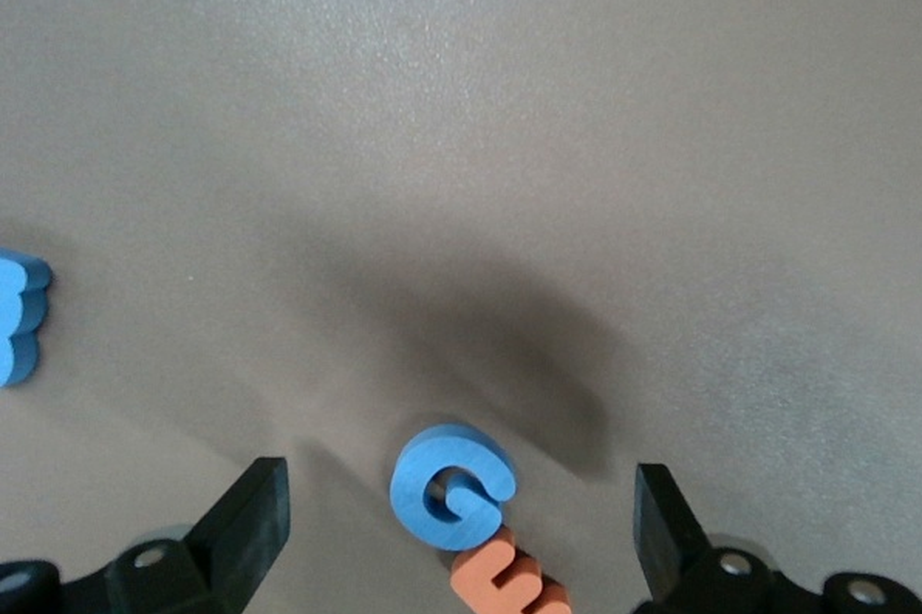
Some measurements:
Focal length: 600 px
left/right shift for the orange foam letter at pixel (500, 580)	right by 1.0 centimeters
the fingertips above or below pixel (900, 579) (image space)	above
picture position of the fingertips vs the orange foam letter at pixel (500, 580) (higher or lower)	higher
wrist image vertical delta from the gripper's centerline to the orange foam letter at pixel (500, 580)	down by 2.4 centimeters
